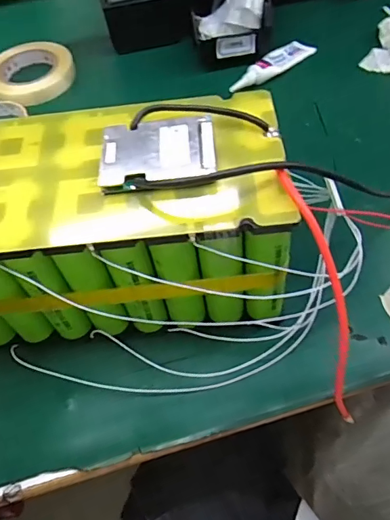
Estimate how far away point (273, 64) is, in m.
0.598
